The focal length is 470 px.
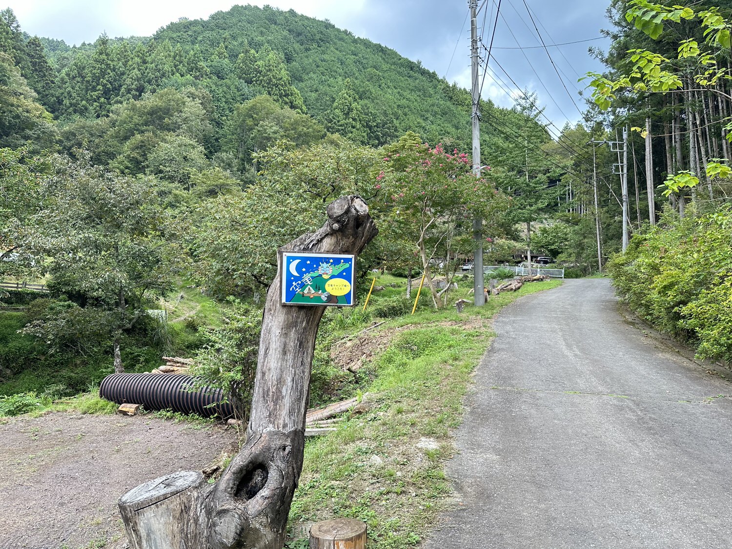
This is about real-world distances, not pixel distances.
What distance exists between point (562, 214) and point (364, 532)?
1542 inches

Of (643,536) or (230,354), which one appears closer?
(643,536)

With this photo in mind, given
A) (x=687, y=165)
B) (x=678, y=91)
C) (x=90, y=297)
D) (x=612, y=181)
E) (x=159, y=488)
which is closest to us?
(x=159, y=488)

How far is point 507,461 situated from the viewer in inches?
193

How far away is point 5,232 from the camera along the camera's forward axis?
13.3 meters

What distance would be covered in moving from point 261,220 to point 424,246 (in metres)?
5.29

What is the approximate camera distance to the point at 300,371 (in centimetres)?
344

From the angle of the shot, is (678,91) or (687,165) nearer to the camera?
(678,91)

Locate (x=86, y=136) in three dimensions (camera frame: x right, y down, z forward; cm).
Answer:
(-2963, -1465, 5016)

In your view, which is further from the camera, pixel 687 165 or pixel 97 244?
pixel 687 165

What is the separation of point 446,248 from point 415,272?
1576 centimetres

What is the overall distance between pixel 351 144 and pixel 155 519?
1716 centimetres

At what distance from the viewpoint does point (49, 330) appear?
1420cm

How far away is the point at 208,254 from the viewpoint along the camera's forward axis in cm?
1560

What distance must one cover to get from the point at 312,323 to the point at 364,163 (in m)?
13.9

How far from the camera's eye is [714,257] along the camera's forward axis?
8164 mm

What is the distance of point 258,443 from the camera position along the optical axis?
3217mm

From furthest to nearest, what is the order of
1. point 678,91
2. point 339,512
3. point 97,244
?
point 97,244 > point 678,91 > point 339,512

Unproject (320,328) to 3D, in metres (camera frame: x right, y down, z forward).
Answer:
(-0.85, 1.03, 8.95)

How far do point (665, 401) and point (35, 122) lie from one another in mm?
49861

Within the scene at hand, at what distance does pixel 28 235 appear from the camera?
13203 mm

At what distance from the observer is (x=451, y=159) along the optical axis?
569 inches

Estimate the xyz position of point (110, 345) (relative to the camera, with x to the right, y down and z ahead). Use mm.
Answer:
(-9244, 2556, 17078)
